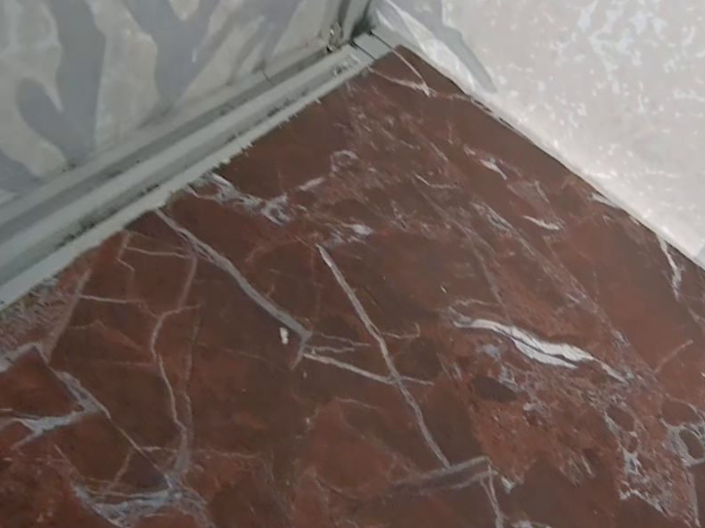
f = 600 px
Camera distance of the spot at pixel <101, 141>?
~16.8 in
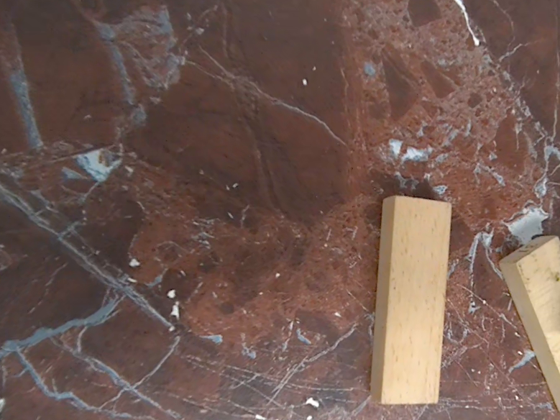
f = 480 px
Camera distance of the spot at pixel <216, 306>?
~7.3 in
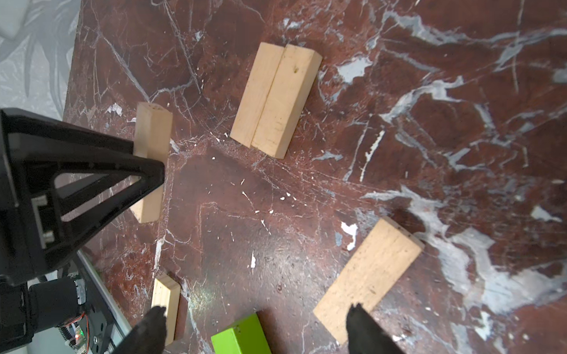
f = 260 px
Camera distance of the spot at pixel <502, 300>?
~5.7 in
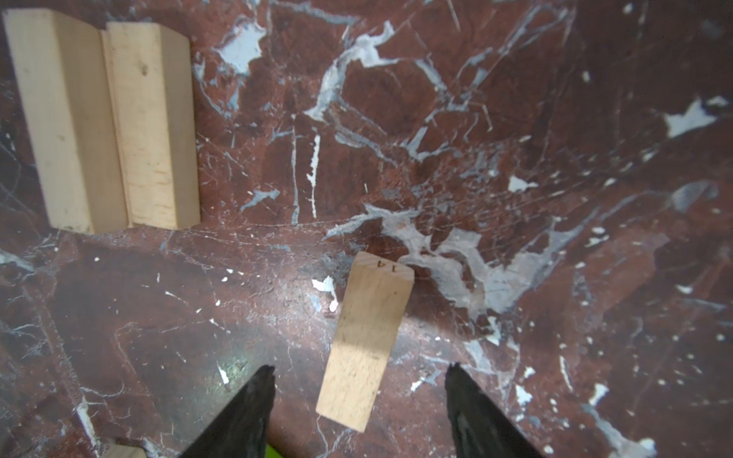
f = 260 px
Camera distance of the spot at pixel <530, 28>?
~3.3 in
